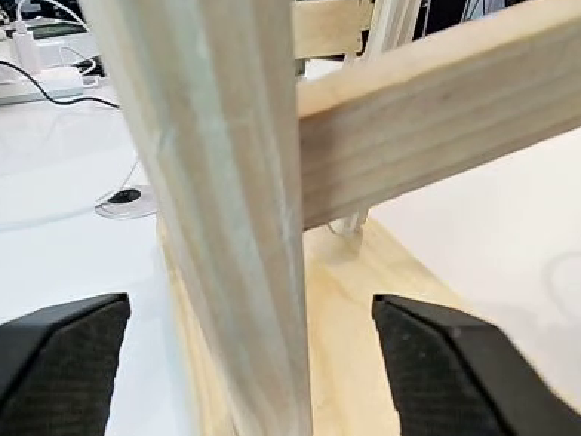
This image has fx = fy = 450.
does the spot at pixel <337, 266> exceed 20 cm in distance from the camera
Yes

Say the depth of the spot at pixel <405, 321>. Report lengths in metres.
0.085 m or so.

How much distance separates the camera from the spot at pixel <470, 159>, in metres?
0.109 m or so.

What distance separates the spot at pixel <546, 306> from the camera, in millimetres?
About 254 mm from the camera.

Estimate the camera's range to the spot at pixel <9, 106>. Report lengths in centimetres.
I'd estimate 64.3 cm.

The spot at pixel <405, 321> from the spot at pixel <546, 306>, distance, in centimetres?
Estimated: 20.7 cm.

